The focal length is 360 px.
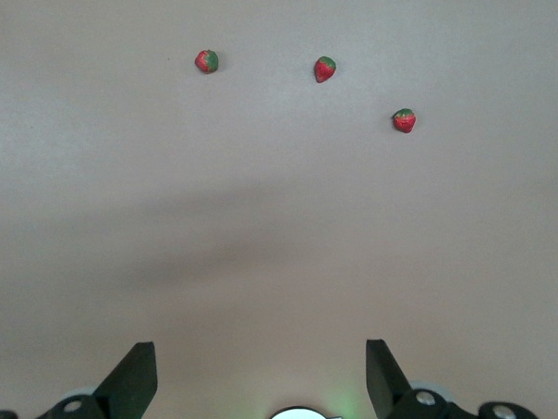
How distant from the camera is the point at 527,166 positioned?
1.962 feet

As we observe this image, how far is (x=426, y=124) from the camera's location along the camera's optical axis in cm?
58.5

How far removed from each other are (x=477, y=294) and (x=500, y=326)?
88 millimetres

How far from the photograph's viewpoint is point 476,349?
0.682 meters

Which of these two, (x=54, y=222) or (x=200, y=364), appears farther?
(x=200, y=364)

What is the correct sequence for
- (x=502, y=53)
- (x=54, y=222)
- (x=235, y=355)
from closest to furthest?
(x=502, y=53) < (x=54, y=222) < (x=235, y=355)

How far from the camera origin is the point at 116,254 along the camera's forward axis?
641 mm

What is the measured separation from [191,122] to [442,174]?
1.406ft

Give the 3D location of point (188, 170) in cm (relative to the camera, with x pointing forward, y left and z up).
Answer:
(60.6, 15.3, 6.5)

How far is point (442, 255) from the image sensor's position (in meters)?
0.638

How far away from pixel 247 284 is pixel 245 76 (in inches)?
14.08

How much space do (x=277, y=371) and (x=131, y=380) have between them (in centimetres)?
62.1

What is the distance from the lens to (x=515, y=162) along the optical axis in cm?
59.7

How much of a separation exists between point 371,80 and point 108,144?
1.451ft

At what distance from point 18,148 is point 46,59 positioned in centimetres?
15.3

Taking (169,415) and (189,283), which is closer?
(189,283)

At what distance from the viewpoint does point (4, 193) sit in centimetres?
61.4

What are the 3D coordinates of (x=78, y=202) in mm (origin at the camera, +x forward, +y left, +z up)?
(618, 346, 13)

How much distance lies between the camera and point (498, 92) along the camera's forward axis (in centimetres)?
57.1

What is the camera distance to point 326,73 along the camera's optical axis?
551mm

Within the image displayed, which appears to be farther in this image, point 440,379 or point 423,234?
point 440,379

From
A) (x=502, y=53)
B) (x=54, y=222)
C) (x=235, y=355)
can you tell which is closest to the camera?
(x=502, y=53)

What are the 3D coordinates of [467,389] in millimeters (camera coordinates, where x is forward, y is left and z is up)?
(700, -380, -362)
